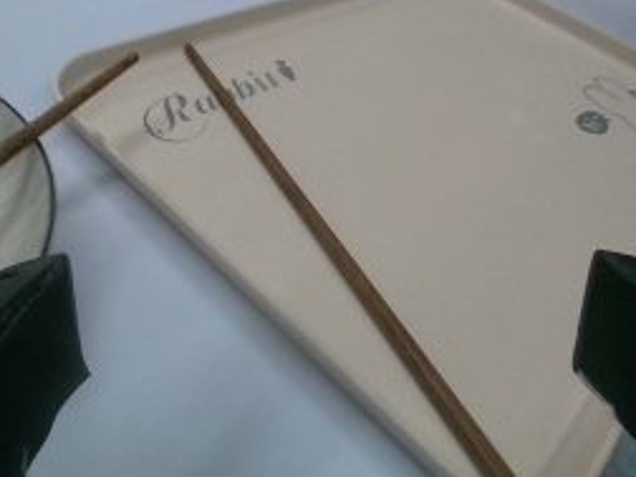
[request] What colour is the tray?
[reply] The tray is a light beige or cream colour.
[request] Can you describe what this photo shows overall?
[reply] A beige tray with printed lettering and small drawings sits on a pale surface, with a brown wooden chopstick lying diagonally across it. To the left, another brown stick rests over the rim of a round, dark-edged dish. Dark gripper fingers are visible at the left and right edges.
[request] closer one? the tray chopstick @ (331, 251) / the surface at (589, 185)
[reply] the tray chopstick @ (331, 251)
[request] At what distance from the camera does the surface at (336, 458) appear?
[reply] about 6.6 inches
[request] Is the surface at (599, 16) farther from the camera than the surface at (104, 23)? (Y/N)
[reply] Y
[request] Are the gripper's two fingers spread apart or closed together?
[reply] Spread apart
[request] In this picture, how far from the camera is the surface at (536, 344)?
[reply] about 8.5 inches
